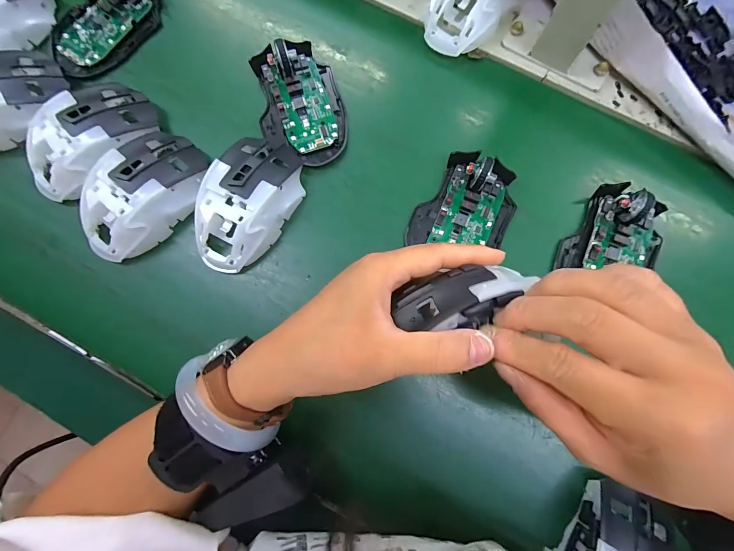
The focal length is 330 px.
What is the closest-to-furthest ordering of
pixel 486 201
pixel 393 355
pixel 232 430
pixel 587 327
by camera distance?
pixel 587 327
pixel 393 355
pixel 232 430
pixel 486 201

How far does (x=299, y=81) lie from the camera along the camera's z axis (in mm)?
292

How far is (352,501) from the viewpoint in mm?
253

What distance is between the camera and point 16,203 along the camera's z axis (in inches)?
11.26

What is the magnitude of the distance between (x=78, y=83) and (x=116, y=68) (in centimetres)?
3.4

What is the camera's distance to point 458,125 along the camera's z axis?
30.3 centimetres

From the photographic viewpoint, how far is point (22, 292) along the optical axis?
27.5 cm

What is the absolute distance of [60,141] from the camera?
0.258 meters

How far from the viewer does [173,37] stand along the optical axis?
0.313m

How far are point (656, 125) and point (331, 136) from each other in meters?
0.286

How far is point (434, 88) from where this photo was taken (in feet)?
0.992

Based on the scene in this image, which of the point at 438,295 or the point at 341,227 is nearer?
the point at 438,295

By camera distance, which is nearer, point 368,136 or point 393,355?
point 393,355

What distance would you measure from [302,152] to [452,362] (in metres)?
0.217

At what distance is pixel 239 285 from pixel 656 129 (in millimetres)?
387

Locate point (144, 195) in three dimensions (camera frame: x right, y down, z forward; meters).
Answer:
(-0.169, -0.060, 0.253)

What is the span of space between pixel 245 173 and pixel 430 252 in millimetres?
157

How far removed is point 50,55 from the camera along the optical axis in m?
0.295

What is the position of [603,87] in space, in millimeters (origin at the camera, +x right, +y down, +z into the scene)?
(213, -168, 297)

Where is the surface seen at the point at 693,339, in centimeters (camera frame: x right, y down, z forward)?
(12.7, 2.5, 12.9)

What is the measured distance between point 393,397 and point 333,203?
6.81 inches

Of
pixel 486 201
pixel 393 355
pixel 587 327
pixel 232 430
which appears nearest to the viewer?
pixel 587 327
